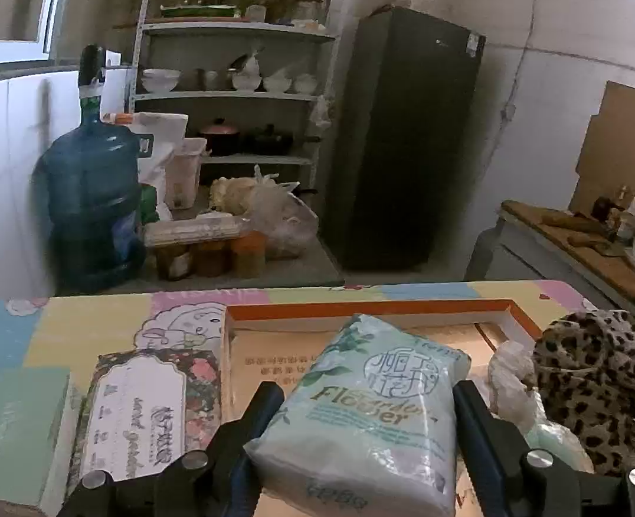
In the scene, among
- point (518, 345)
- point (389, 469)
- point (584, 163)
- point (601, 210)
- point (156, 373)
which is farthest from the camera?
point (584, 163)

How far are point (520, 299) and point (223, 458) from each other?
0.452 m

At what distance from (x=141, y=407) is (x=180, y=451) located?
0.114ft

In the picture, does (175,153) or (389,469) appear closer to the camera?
(389,469)

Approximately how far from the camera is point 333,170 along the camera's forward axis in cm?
211.8

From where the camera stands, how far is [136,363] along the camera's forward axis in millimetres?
190

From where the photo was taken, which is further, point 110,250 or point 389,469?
point 110,250

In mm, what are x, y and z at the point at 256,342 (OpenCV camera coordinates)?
(-52, 69, 296)

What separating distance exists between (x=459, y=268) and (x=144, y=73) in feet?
6.832

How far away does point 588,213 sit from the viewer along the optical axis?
1.230 metres

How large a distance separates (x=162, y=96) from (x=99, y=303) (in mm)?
1555

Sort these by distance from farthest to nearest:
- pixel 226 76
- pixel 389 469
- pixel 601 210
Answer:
pixel 226 76 → pixel 601 210 → pixel 389 469

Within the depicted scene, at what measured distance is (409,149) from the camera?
1794 millimetres

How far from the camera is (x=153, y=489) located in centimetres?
6.8

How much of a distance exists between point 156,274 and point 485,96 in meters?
1.930

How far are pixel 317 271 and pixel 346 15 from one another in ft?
5.478

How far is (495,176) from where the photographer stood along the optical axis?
5.907ft

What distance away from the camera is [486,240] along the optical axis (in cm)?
146.5

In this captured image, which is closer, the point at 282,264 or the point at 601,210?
the point at 282,264

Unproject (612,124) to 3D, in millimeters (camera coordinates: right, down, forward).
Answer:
(1190, -610, 1066)

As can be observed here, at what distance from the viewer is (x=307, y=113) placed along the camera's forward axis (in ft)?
6.411

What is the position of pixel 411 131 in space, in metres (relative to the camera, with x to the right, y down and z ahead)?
(0.463, -0.660, 1.741)

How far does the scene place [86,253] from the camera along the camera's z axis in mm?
772
